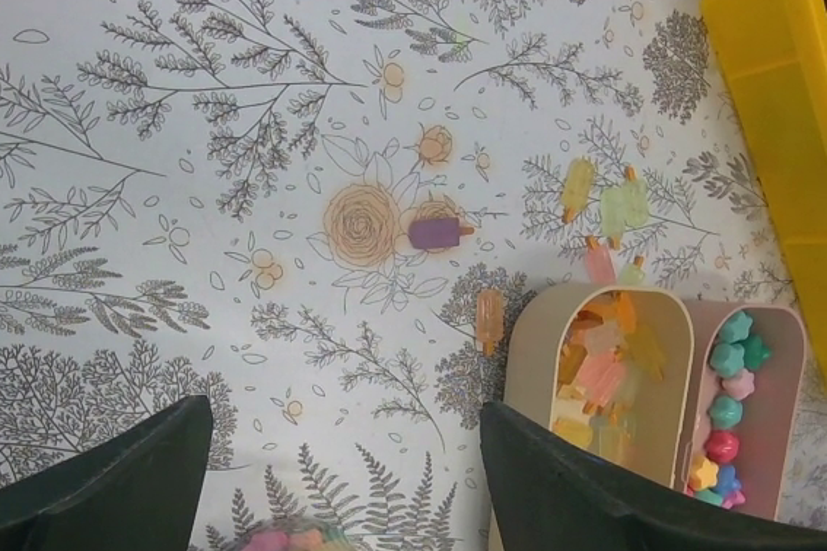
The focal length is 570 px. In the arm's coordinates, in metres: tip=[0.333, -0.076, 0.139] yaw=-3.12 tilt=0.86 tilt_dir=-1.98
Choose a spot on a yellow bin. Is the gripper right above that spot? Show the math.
Yellow bin: pixel (766, 32)
Where the gripper would land: (230, 355)
Gap right in the picture ≈ 0.291 m
Gap up in the picture ≈ 0.170 m
Picture right, in the arm's axes = (cos(yaw), sin(yaw)) = (cos(-3.12), sin(-3.12)) = (-1.000, -0.022)
Picture up, in the arm's axes = (-sin(yaw), cos(yaw)) = (0.022, -1.000)
Move = gap right × picture right + gap up × picture up = 0.291 × (-1.000, -0.022) + 0.170 × (0.022, -1.000) = (-0.287, -0.176) m
Goal = tip + move = (0.333, -0.076) + (-0.287, -0.176) = (0.046, -0.252) m
Distance to move = √((-0.287)² + (-0.176)²) = 0.337 m
Lined up (within 0.02 m)? 0.337 ≥ 0.02, so no
